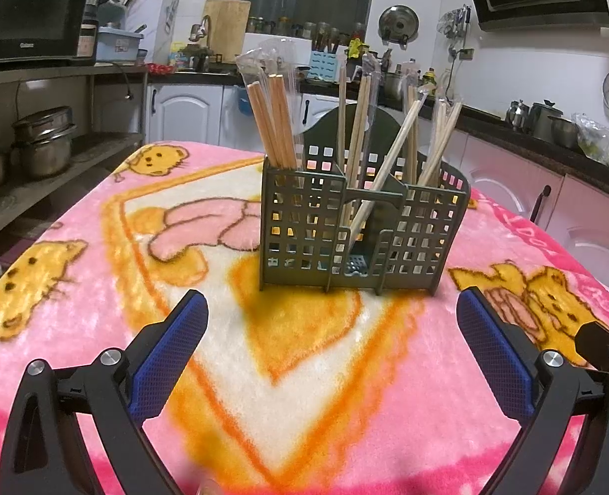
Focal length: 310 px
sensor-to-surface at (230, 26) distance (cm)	159.0
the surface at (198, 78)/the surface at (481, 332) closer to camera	surface at (481, 332)
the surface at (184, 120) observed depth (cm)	141.9
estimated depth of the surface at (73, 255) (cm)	25.3
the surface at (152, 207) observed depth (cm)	37.2
